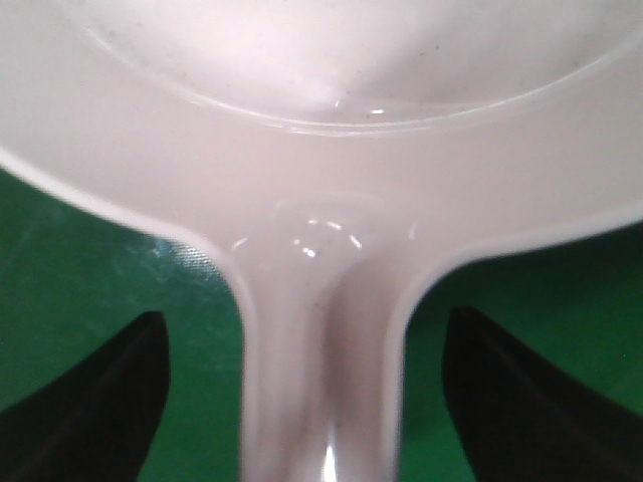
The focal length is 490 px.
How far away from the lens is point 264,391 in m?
0.11

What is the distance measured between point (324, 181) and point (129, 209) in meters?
0.05

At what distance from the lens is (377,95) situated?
12.1 centimetres

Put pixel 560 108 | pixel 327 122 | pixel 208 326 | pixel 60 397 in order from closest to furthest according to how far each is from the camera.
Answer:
pixel 60 397 < pixel 560 108 < pixel 327 122 < pixel 208 326

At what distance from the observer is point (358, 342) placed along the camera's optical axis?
0.11 meters

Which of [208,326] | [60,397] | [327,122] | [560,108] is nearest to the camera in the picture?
[60,397]

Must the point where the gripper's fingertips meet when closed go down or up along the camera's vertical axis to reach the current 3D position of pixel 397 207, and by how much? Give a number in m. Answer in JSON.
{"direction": "up", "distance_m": 0.033}

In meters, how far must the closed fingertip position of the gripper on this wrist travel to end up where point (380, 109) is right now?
0.06

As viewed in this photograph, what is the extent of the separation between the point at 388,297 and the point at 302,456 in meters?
0.04

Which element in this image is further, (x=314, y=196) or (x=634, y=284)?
(x=634, y=284)

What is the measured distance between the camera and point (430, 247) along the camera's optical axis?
114mm

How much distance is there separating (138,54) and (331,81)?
0.05 m

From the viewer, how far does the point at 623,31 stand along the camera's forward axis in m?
0.13

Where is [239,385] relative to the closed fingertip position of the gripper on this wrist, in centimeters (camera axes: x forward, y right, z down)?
(5.1, -2.3, 2.7)

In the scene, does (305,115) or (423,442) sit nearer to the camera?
(305,115)

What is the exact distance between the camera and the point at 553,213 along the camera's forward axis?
0.11 m

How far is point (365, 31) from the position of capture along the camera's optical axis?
11.6cm

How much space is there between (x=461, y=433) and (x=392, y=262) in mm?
42

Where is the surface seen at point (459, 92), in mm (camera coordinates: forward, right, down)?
(118, 37, -30)

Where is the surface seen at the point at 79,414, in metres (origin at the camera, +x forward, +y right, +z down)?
(0.083, -0.037, 0.032)

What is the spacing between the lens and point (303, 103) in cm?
13.6

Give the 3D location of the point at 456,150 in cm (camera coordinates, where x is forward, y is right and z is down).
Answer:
(11.7, 3.6, -1.6)

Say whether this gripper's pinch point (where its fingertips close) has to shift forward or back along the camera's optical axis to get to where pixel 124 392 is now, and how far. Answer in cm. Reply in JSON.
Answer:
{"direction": "back", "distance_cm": 2.0}

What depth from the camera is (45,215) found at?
0.17 meters

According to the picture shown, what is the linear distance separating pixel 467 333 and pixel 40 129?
0.11 metres
